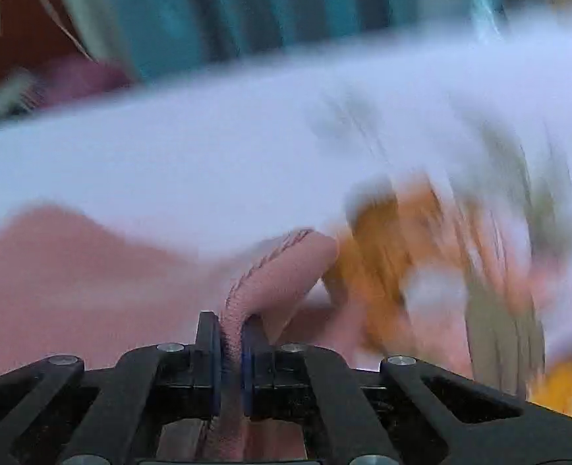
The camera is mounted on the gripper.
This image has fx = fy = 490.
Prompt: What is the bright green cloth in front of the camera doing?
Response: The cloth is pink, not green.

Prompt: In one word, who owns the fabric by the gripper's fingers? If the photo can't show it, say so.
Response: Unknown

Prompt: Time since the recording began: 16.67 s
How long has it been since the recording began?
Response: It has been 16.67 s since the recording began.

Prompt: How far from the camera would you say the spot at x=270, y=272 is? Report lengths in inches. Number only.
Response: 6.2

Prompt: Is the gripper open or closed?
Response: The gripper is nearly closed, with cloth between its fingers.

